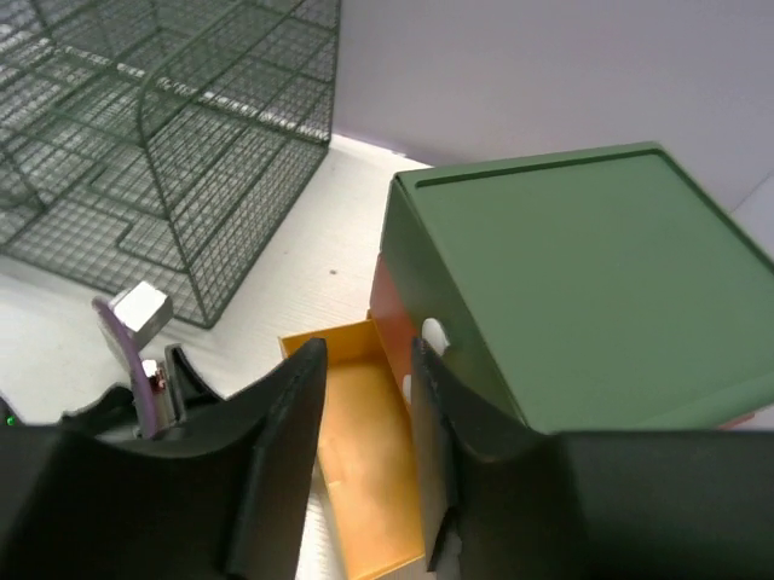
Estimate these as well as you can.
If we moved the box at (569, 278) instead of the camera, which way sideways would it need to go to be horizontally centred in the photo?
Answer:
left
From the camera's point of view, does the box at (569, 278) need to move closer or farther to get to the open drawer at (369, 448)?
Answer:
farther
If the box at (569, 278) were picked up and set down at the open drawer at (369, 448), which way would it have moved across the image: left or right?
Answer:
left
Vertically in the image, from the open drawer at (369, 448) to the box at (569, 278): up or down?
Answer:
up
